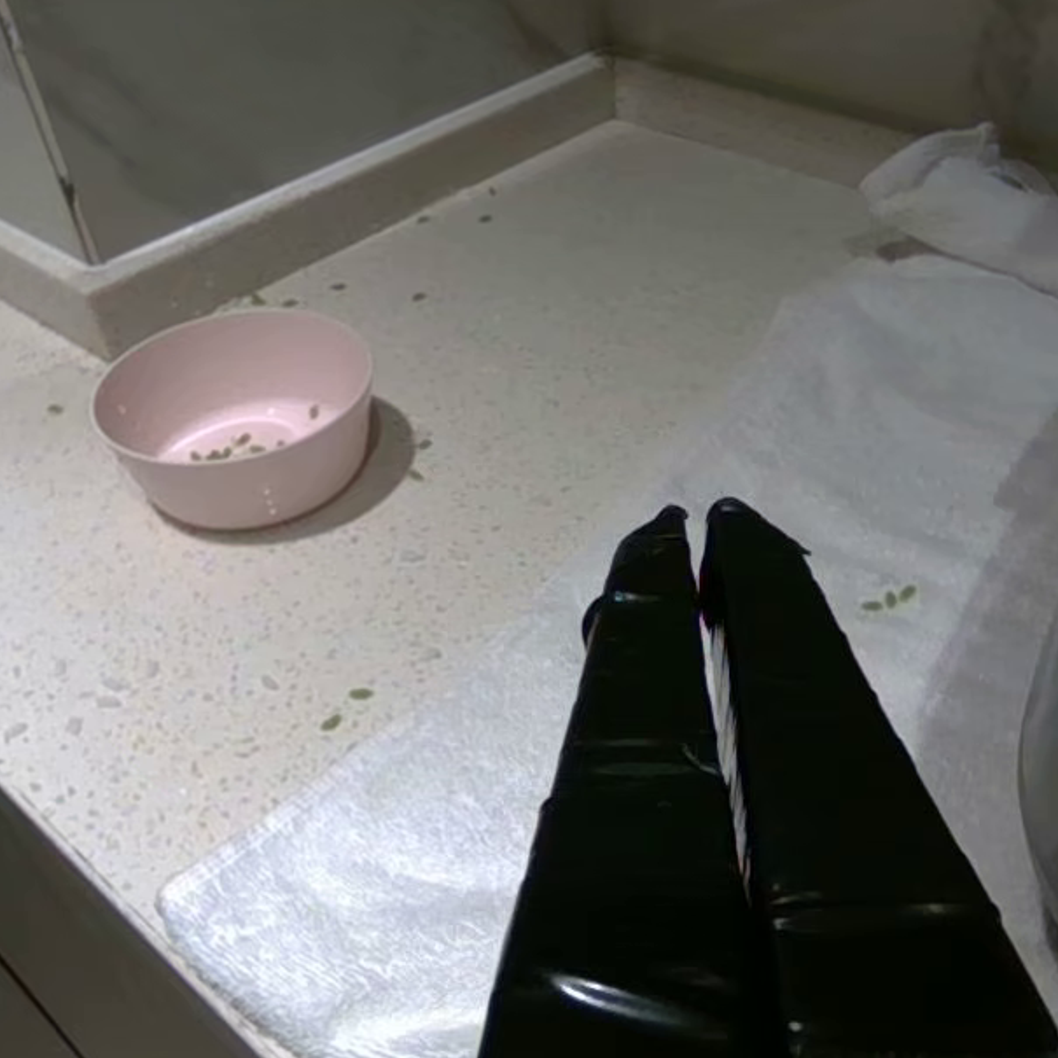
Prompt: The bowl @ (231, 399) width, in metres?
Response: 0.120

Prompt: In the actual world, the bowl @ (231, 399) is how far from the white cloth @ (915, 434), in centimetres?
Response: 32.2

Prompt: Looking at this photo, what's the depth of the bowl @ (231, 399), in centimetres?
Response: 53.4

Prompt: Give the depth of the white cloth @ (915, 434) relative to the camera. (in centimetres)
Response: 50.5

